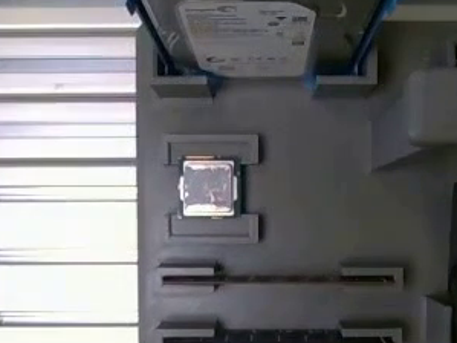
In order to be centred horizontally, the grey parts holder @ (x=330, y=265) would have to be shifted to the left.
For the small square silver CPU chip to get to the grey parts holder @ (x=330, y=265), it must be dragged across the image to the right.
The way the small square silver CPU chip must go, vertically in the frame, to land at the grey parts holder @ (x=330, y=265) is down.
